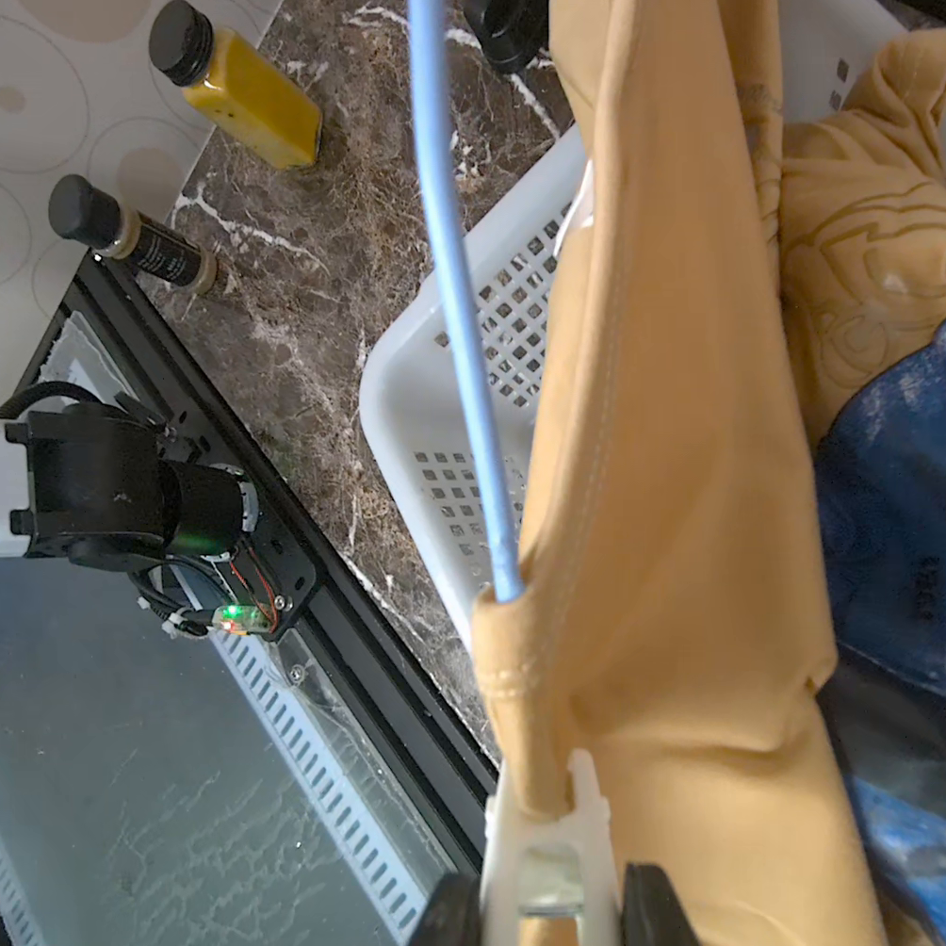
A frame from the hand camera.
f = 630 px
I need the width of the small bottle near x=225, y=77. Reply in plain English.
Something like 5 centimeters.
